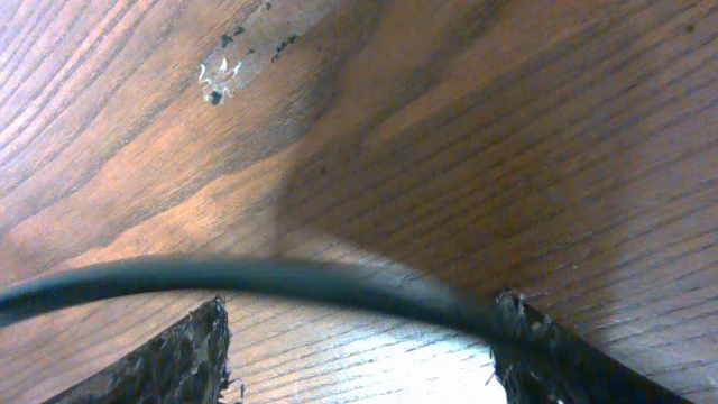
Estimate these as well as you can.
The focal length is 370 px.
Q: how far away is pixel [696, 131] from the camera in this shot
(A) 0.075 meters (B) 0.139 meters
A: (A)
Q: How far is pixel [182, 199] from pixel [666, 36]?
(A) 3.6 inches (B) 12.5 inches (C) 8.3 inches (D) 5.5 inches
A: (D)
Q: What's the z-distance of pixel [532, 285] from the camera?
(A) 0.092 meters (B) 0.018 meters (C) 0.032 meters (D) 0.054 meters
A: (A)
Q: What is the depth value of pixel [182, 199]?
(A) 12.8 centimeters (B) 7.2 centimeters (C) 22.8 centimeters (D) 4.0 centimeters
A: (A)
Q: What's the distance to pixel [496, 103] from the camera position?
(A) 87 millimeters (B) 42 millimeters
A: (A)
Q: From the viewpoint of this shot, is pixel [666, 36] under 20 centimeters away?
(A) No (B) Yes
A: (B)
